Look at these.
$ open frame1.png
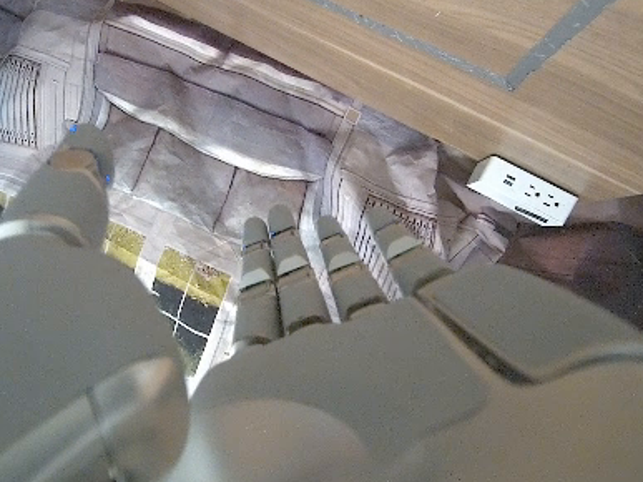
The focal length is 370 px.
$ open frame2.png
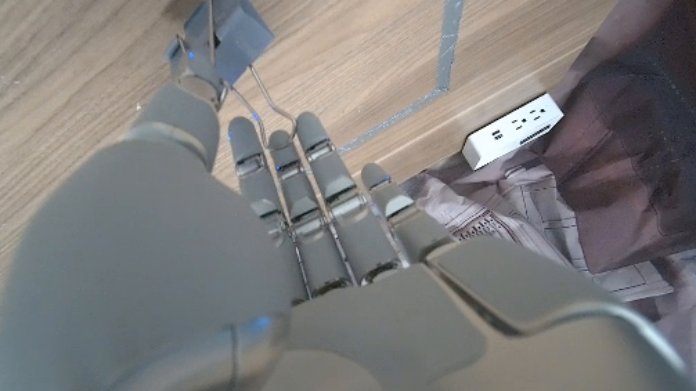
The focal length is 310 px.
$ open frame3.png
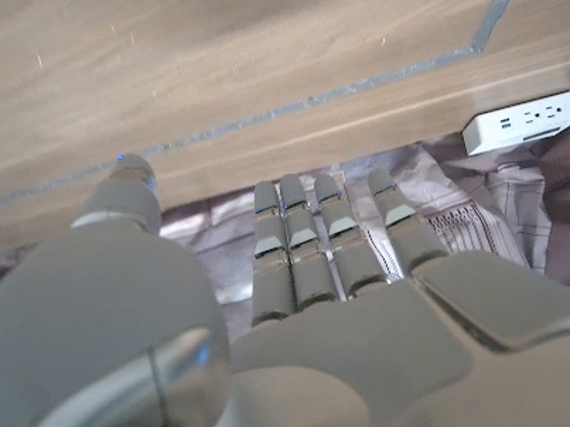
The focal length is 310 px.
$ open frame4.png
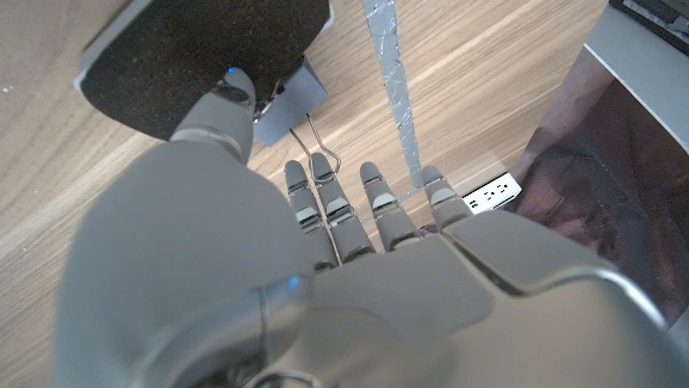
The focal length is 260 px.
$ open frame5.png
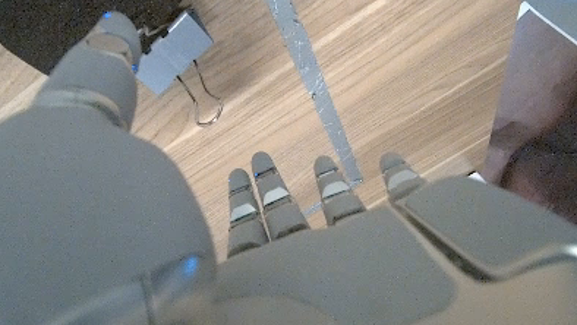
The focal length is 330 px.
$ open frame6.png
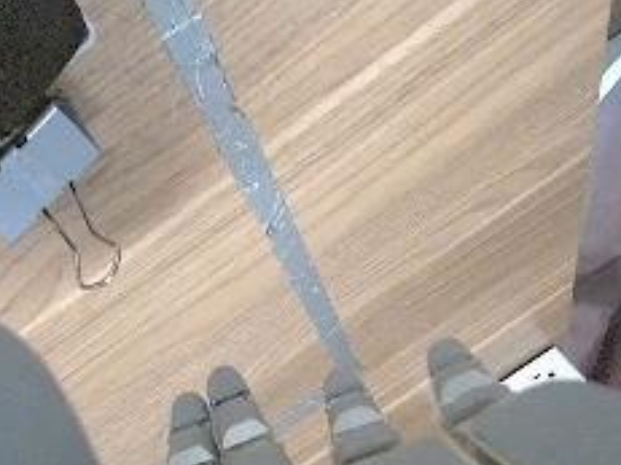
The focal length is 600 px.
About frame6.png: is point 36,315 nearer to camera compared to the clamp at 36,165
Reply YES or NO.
NO
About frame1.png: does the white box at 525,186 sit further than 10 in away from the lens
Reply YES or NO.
YES
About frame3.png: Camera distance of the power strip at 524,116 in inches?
19.7 in
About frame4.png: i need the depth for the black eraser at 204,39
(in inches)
4.4 in
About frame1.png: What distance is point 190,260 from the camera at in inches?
28.2 in
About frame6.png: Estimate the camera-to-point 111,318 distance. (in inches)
12.9 in
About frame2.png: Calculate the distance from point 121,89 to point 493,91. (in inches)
18.0 in
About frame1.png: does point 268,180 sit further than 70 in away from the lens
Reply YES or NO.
NO
